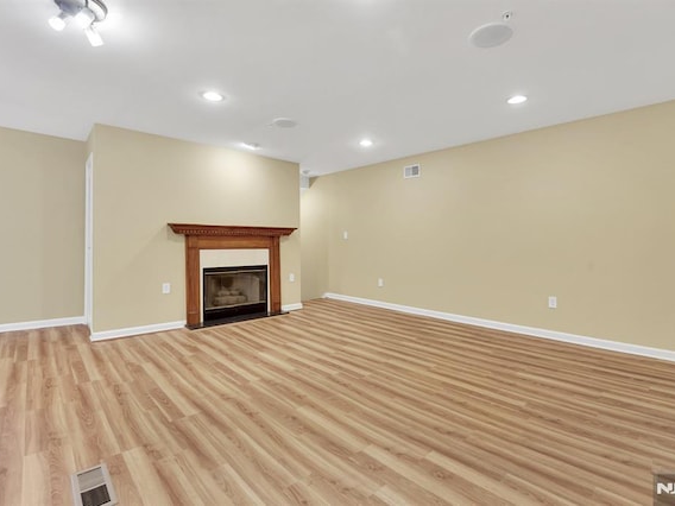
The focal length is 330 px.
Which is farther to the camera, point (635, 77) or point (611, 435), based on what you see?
point (635, 77)

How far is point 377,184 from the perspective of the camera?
5854 millimetres

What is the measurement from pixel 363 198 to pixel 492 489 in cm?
509

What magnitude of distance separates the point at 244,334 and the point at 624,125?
4.87m

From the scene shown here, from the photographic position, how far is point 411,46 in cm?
232

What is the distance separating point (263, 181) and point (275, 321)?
2.22m

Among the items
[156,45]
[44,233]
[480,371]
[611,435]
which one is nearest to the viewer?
[611,435]

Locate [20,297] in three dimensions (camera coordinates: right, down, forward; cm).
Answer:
(-403, 57, 432)

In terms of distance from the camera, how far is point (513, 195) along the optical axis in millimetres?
4163

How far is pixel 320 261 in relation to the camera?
6942 mm

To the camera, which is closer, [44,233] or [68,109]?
[68,109]

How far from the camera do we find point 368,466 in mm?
1659

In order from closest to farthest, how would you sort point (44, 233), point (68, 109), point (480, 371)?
point (480, 371), point (68, 109), point (44, 233)

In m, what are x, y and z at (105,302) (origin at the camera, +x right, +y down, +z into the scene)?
(-2.71, 0.58, 3.93)

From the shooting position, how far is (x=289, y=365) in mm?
3068

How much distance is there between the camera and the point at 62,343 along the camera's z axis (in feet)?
12.4

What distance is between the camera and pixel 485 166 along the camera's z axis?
4.42 m

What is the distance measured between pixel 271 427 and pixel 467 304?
3.44 metres

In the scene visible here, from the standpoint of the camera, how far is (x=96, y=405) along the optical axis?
2.34m

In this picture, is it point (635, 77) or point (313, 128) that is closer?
point (635, 77)

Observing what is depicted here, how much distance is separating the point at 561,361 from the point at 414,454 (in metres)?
2.18

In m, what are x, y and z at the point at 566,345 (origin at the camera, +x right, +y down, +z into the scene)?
(2.56, 1.03, 3.58)

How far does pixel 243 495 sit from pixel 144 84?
321cm
